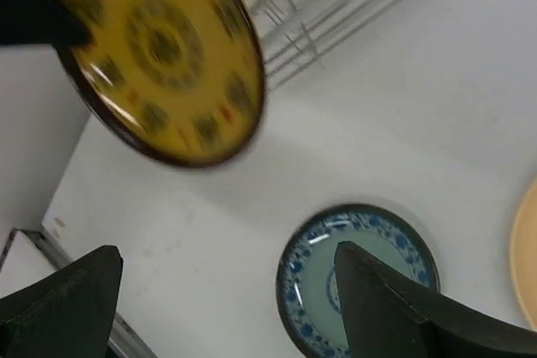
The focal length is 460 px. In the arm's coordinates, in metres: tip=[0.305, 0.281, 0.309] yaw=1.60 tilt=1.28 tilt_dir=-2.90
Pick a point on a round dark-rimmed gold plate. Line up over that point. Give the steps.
Round dark-rimmed gold plate: pixel (168, 72)
Going straight down, the gripper lands at: (441, 307)
Gap right in the image ≈ -0.079 m
Gap up in the image ≈ 0.125 m
Image right, in the arm's axes = (cos(yaw), sin(yaw)) = (cos(1.60), sin(1.60)) = (-0.029, 1.000)
Image up, in the arm's axes = (-sin(yaw), cos(yaw)) = (-1.000, -0.029)
Move = gap right * image right + gap up * image up = -0.079 * (-0.029, 1.000) + 0.125 * (-1.000, -0.029) = (-0.123, -0.083) m
Target = tip + move = (0.305, 0.281) + (-0.123, -0.083) = (0.182, 0.198) m
Length of the move = sqrt((-0.123)^2 + (-0.083)^2) = 0.148 m
Lined up before the move (within 0.02 m)? 0.148 >= 0.02, so no
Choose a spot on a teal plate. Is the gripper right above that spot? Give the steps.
Teal plate: pixel (308, 302)
Going straight down, the gripper lands at: (441, 307)
Gap right in the image ≈ -0.117 m
Gap up in the image ≈ 0.011 m
Image right, in the arm's axes = (cos(yaw), sin(yaw)) = (cos(1.60), sin(1.60)) = (-0.029, 1.000)
Image up, in the arm's axes = (-sin(yaw), cos(yaw)) = (-1.000, -0.029)
Move = gap right * image right + gap up * image up = -0.117 * (-0.029, 1.000) + 0.011 * (-1.000, -0.029) = (-0.008, -0.117) m
Target = tip + move = (0.305, 0.281) + (-0.008, -0.117) = (0.297, 0.164) m
Length of the move = sqrt((-0.008)^2 + (-0.117)^2) = 0.117 m
Lined up (within 0.02 m)? 0.117 >= 0.02, so no
